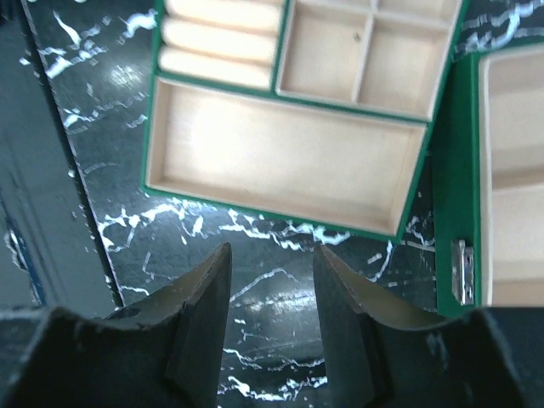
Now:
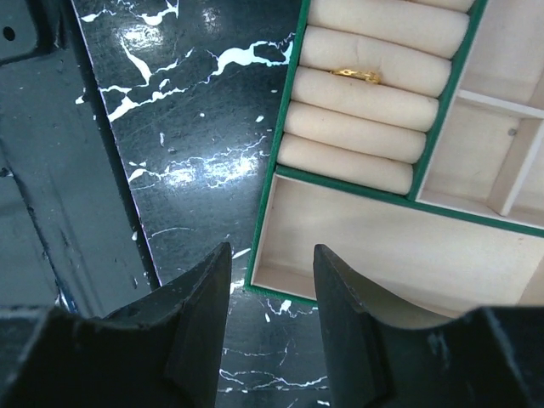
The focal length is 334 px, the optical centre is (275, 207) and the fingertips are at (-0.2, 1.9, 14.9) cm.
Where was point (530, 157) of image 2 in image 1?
[363, 48]
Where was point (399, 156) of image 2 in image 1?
[258, 57]
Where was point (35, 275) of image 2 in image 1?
out of view
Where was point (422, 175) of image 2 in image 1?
[277, 70]
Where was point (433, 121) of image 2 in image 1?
[280, 24]
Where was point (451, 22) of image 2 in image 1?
out of view
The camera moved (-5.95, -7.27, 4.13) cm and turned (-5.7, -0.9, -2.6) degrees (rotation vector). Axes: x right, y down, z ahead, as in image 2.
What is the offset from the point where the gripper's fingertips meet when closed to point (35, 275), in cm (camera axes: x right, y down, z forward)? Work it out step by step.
Match in image 1: out of view, so can't triangulate
Depth ~ 21.4 cm
Right of the camera ~ -15.6 cm
Down from the camera ~ 4.4 cm
From the fingertips = (right, down, depth) - fingertips = (-15.6, 4.4, 21.4) - (-0.2, 1.9, 14.9) = (-15.4, 2.5, 6.5) cm
Would the fingertips close on that exact spot? no
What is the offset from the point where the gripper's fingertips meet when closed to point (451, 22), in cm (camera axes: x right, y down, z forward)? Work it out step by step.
Match in image 1: out of view, so can't triangulate
Depth ~ 13.2 cm
Right of the camera ~ 7.1 cm
Down from the camera ~ -7.4 cm
From the fingertips = (right, down, depth) - fingertips = (7.1, -7.4, 13.2) - (-0.2, 1.9, 14.9) = (7.3, -9.3, -1.7) cm
Would the fingertips close on that exact spot? no
